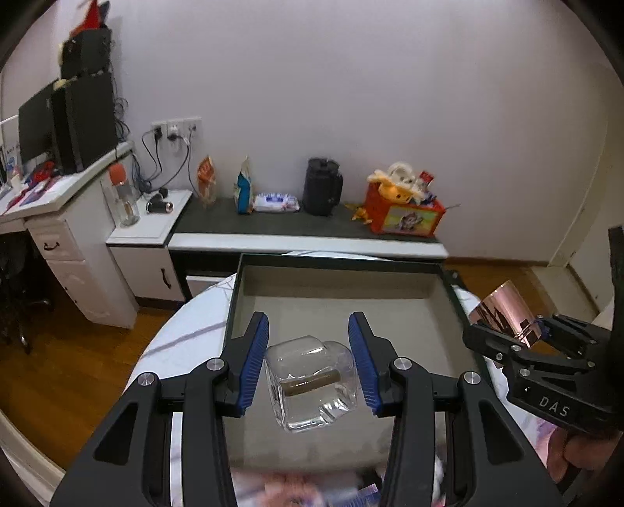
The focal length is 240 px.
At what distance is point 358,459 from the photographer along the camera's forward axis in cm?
16.9

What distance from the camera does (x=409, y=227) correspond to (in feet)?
3.296

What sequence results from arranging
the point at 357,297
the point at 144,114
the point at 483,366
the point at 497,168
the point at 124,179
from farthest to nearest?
1. the point at 497,168
2. the point at 144,114
3. the point at 124,179
4. the point at 357,297
5. the point at 483,366

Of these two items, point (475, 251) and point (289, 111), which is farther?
point (475, 251)

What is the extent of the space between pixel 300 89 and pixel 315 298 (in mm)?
875

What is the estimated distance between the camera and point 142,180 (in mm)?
939

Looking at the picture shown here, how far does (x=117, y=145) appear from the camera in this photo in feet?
2.415

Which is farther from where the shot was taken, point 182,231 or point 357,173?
point 357,173

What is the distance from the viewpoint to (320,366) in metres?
0.110

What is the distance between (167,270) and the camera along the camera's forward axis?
0.863 m

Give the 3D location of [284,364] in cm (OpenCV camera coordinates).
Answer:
(-1.1, 5.4, 11.2)

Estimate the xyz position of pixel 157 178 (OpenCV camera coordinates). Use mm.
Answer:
(-720, -380, 961)

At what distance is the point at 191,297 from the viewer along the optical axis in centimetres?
102.0

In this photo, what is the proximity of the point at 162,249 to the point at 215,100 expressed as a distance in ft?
2.092

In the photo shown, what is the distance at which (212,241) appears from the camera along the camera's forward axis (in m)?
0.850

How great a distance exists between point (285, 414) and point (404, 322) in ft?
0.819

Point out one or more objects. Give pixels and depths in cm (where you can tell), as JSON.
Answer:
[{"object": "black jug", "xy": [323, 186], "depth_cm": 94.2}, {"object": "low dark shelf", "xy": [296, 226], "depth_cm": 97.4}, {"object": "white desk", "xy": [59, 234]}, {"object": "open box", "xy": [343, 289], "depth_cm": 32.4}, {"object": "clear glass bottle", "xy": [312, 384]}, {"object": "cup", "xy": [503, 314], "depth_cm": 12.2}]

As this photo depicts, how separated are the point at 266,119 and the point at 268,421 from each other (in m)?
1.008
